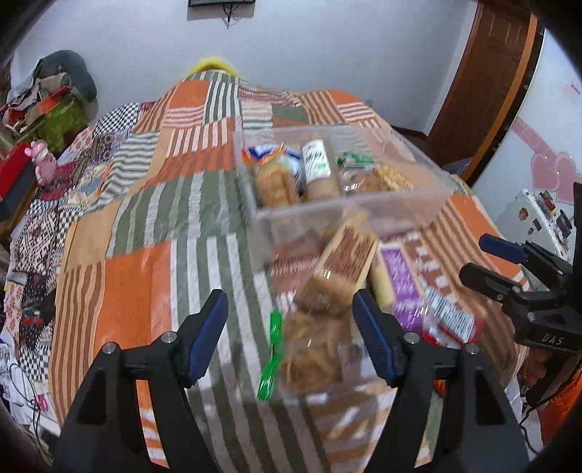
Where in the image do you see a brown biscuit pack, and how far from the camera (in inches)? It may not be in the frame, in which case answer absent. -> [341, 258], 6.5 in
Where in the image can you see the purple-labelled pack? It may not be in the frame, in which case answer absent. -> [398, 272]
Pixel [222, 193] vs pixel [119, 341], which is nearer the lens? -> pixel [119, 341]
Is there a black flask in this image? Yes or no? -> No
